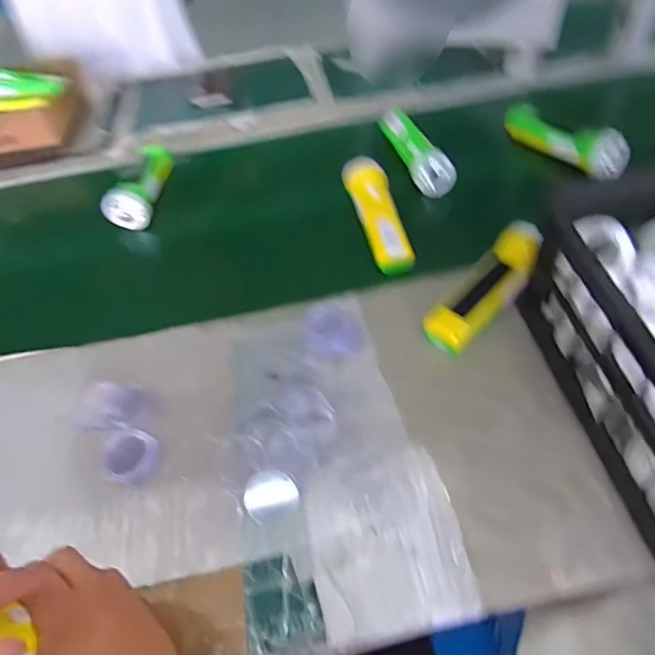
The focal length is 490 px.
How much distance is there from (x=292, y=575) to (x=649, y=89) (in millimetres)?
929

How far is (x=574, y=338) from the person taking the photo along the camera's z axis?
1.451 ft

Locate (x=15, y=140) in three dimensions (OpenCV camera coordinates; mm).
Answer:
(-528, -317, 832)

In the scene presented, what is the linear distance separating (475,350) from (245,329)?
0.249 meters

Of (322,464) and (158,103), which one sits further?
(158,103)

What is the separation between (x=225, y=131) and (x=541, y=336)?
61.9 centimetres

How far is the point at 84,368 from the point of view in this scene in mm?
524

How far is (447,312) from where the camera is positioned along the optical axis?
486mm

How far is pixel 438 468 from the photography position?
16.74 inches

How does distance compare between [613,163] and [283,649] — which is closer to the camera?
[283,649]

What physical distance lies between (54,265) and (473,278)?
2.443ft

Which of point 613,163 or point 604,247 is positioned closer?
point 604,247

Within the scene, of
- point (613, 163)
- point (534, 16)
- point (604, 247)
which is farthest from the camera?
point (534, 16)

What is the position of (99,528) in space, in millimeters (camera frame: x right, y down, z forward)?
(-195, 171, 420)

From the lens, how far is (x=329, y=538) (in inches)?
15.68

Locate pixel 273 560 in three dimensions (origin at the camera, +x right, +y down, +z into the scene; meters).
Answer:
(-0.044, 0.187, 0.396)

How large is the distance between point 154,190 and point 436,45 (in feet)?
2.197

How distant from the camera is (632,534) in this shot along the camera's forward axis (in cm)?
37.9

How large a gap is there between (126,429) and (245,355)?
0.135 meters

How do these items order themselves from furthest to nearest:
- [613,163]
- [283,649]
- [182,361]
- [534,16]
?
[534,16] > [613,163] > [182,361] > [283,649]

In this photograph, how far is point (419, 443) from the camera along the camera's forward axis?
441 millimetres

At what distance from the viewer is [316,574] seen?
1.259 feet

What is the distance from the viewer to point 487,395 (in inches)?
17.84
